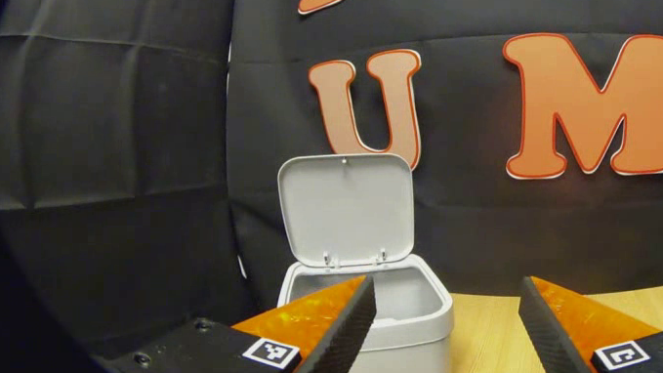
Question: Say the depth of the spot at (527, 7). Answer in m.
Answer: 0.439 meters

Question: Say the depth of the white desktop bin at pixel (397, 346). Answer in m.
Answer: 0.341 meters

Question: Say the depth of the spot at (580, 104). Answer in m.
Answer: 0.437 meters

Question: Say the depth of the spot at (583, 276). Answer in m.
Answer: 0.545 meters

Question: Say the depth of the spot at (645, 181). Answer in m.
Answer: 0.401 meters

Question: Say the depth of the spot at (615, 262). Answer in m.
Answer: 0.489 meters

